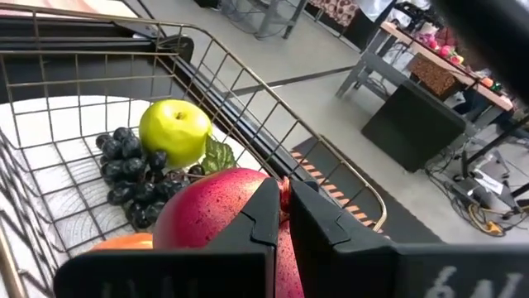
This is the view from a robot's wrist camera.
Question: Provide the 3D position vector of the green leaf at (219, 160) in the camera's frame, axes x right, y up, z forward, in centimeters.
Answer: (-4.1, -1.3, 25.8)

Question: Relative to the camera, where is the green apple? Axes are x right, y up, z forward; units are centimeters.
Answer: (-8.4, 2.2, 25.9)

